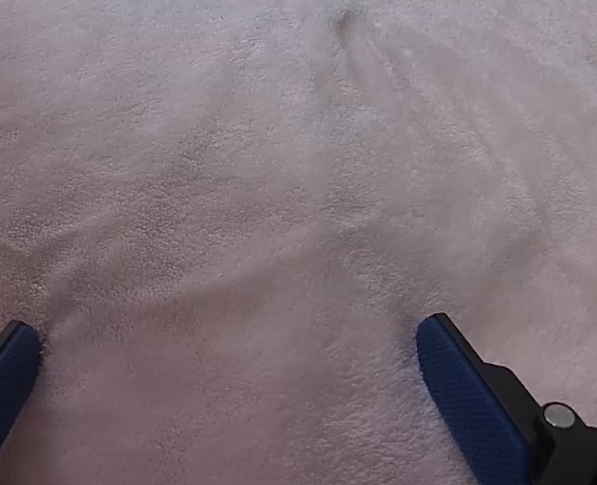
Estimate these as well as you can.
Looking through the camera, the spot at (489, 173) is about 0.142 metres away.
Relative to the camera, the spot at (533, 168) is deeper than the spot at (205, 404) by 0.048 metres.
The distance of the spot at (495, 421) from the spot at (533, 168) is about 0.102 metres.
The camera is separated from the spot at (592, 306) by 0.119 metres.
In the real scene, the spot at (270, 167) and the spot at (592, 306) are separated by 0.111 metres, point to point.
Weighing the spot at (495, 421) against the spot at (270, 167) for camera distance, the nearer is the spot at (495, 421).
